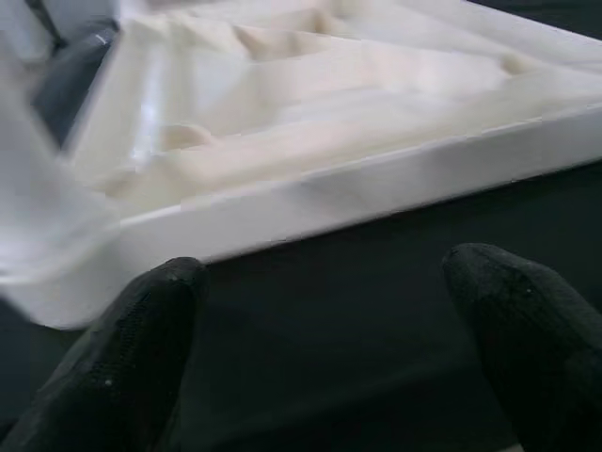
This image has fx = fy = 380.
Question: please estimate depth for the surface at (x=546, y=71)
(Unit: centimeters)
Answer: 22.9 cm

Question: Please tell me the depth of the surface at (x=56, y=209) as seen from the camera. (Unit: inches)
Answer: 5.5 in

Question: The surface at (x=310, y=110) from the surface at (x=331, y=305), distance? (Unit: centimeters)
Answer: 17.8 cm

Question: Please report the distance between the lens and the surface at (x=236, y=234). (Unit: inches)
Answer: 6.5 in

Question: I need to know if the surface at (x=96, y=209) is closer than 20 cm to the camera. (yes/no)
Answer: Yes

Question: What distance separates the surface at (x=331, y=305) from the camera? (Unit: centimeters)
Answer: 15.6 cm

